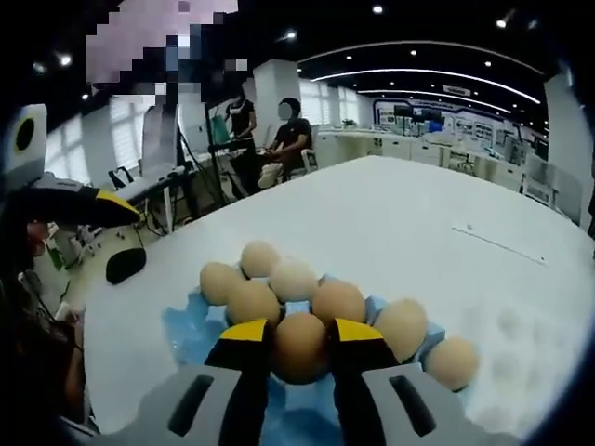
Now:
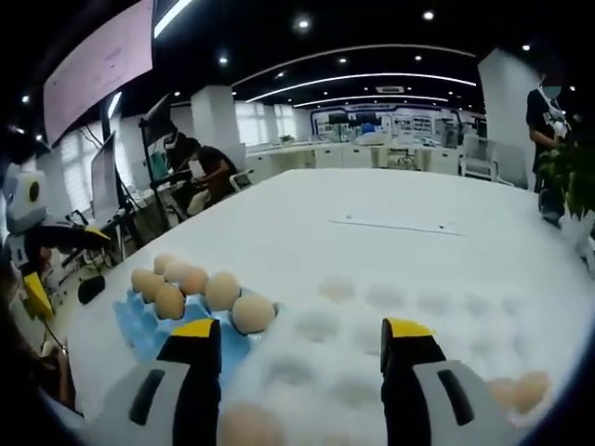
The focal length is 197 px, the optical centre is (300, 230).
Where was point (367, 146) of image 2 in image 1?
[436, 145]
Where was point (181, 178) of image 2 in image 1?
[243, 146]
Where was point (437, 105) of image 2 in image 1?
[500, 115]
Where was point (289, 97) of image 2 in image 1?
[355, 81]
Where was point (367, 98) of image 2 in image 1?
[432, 95]
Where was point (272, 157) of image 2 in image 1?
[338, 139]
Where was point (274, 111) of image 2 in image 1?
[338, 94]
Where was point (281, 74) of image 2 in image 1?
[349, 57]
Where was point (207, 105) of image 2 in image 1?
[272, 78]
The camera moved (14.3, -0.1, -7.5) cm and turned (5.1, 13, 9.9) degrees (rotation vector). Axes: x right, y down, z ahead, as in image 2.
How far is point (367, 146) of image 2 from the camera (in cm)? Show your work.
Same point in image 1: (436, 145)
Lens distortion: too large to triangulate
Depth by eye ≈ 229.6 cm
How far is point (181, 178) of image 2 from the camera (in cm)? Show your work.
Same point in image 1: (243, 146)
Lens distortion: too large to triangulate
Depth by eye ≈ 171.7 cm
